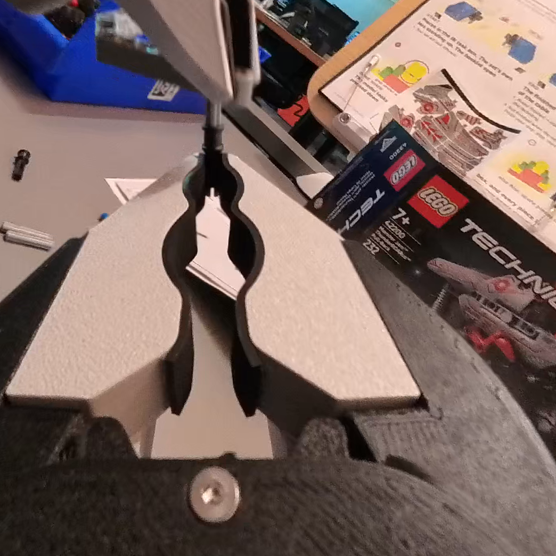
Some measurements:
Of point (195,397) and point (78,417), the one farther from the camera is point (195,397).
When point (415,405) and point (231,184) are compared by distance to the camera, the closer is point (415,405).
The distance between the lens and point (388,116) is 0.451 m.
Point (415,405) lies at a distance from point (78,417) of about 0.049 m.
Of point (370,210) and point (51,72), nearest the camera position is point (51,72).
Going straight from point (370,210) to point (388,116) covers 0.148 m.
